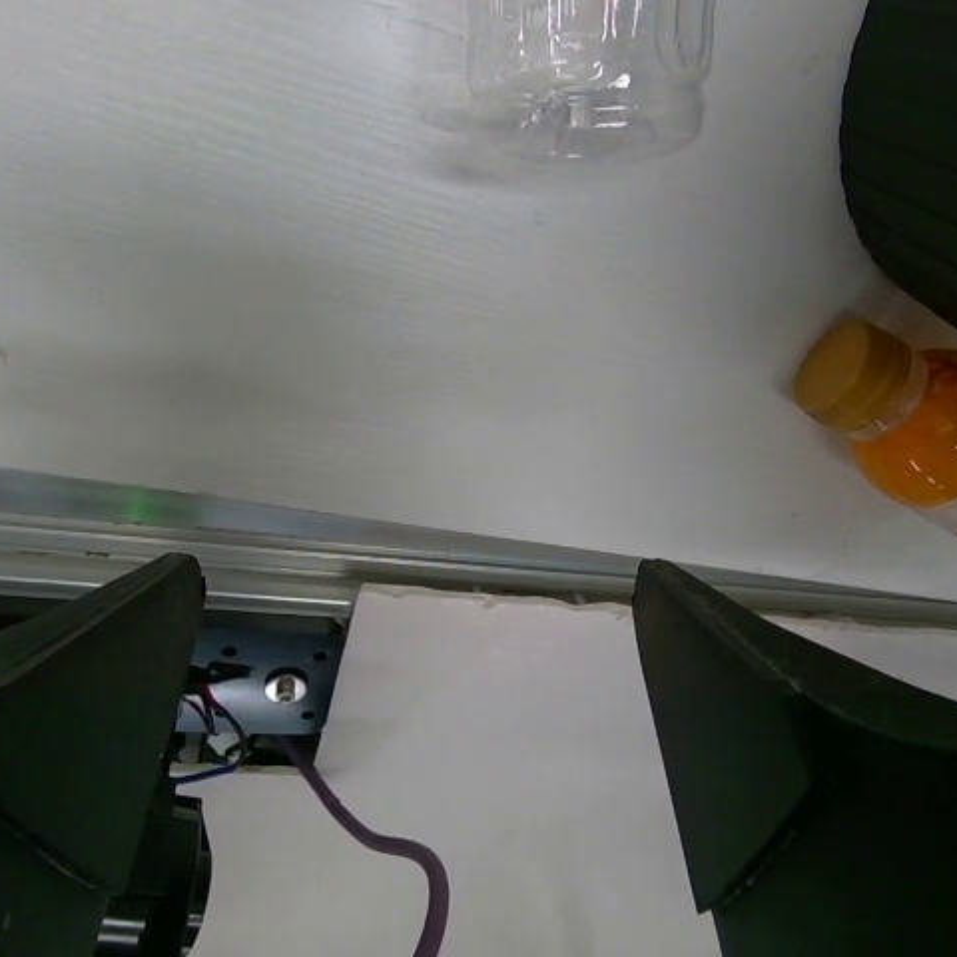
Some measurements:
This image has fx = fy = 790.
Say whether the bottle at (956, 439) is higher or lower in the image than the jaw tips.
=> Higher
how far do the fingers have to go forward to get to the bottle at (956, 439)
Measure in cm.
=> Roughly 11.0 cm
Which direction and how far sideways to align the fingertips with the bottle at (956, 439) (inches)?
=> 7.5 in to the right
